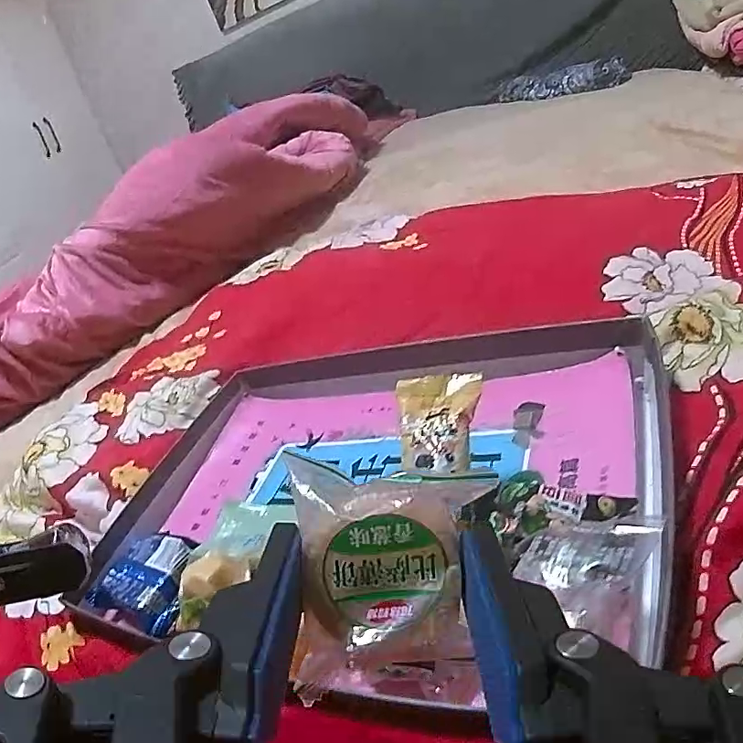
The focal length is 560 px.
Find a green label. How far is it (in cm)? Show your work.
Pixel: (384, 564)
Edges: (326, 550), (440, 591)
Apparent span = √((440 − 326)² + (591 − 550)²) = 121 px
Real span ≈ 2.3 cm
Distance from the camera = focal length × real span / apparent span = 560 × 2.3 / 121 = 10.6 cm
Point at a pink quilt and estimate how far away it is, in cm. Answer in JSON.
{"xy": [211, 197], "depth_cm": 81.0}
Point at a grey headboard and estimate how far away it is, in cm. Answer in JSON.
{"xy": [440, 28], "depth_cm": 172.4}
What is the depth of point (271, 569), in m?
0.098
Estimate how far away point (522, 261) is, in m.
0.482
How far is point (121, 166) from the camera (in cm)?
265.4
